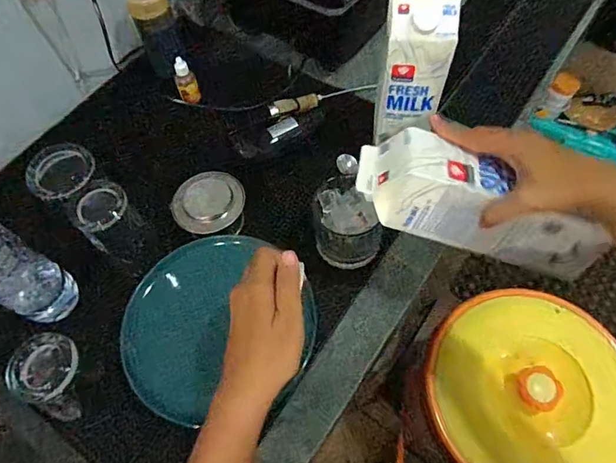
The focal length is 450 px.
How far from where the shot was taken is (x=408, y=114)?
0.570 meters

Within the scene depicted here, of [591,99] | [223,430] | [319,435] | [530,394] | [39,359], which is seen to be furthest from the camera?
[591,99]

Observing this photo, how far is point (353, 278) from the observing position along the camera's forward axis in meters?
0.561

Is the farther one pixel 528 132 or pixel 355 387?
pixel 528 132

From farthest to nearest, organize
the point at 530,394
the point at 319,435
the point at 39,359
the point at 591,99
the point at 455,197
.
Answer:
1. the point at 591,99
2. the point at 530,394
3. the point at 319,435
4. the point at 39,359
5. the point at 455,197

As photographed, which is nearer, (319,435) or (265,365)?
(265,365)

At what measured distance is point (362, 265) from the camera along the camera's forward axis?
0.563 m

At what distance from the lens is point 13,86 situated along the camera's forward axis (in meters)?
0.709

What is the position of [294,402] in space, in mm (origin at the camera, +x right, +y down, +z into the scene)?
(-15, 192, 506)

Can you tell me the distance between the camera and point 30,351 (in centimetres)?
44.3

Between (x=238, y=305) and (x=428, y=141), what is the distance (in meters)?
0.232

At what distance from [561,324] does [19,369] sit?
71.0 cm

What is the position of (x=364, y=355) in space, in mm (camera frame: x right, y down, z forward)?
(67, 148, 537)

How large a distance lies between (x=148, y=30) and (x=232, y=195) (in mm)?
322

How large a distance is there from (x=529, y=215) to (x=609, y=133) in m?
1.269

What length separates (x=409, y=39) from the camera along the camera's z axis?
481 millimetres

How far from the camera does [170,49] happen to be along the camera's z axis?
0.719 meters

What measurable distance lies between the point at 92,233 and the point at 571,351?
2.207 feet

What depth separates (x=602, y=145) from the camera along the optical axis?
4.619 ft

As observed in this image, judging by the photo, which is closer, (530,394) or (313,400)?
(313,400)

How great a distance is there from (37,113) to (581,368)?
0.932m

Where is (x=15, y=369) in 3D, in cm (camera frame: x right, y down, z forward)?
(-28.3, 13.4, 43.5)

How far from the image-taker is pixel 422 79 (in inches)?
20.79
